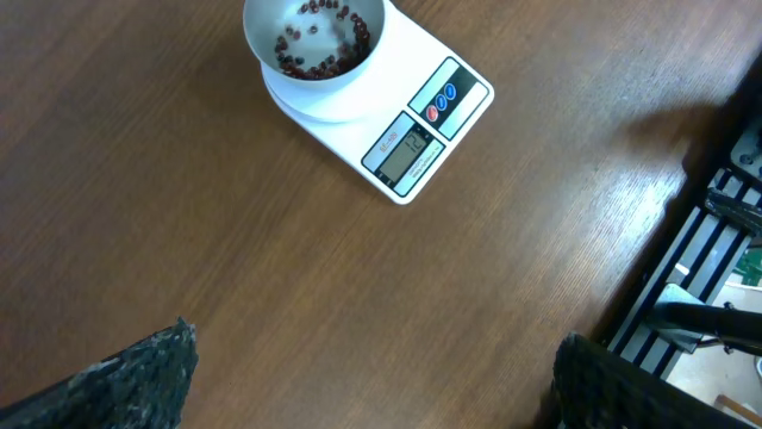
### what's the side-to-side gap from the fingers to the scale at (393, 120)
Right 1.1 centimeters

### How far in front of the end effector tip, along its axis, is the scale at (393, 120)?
30.8 centimeters

